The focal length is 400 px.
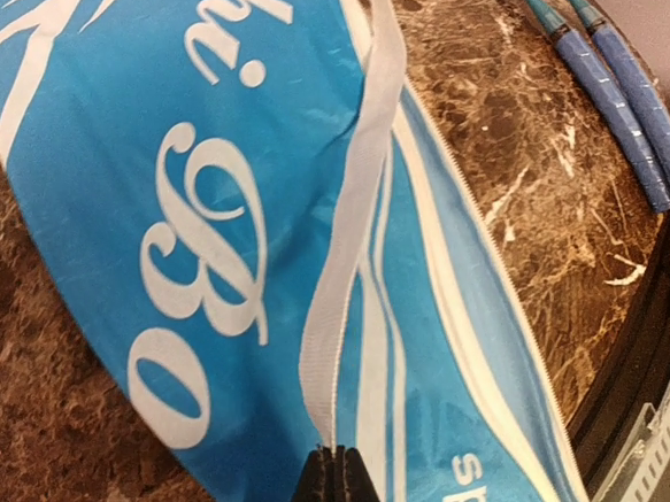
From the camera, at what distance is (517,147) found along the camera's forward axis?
0.20m

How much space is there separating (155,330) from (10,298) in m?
0.07

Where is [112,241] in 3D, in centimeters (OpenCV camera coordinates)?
(-7.2, -0.3, 11.4)

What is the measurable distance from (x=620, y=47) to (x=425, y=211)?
0.758 ft

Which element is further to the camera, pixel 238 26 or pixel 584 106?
pixel 584 106

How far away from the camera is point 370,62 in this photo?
0.17 metres

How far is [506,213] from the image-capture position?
0.19 metres

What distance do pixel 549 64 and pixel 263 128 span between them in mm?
228

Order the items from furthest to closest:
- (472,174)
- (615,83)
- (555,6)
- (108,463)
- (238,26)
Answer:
(555,6) → (615,83) → (472,174) → (238,26) → (108,463)

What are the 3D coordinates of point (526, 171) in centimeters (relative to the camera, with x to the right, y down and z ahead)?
(10.8, -4.5, 20.2)

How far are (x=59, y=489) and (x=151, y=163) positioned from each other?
0.13 meters

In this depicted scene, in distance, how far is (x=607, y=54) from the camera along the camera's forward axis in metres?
0.22

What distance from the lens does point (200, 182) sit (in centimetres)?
13.0

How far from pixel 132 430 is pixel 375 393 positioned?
0.295 feet

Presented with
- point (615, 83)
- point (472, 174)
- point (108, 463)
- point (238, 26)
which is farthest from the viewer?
point (615, 83)

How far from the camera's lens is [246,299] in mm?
126

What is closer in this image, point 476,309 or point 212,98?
point 212,98

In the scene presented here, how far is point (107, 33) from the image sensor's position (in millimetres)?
132

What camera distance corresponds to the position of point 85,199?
0.12 metres

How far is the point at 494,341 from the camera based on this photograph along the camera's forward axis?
15.7 centimetres

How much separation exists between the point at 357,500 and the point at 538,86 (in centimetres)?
26.2

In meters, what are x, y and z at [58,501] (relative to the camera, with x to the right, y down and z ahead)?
(-0.107, 0.097, 0.105)

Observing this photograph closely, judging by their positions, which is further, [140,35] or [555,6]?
[555,6]
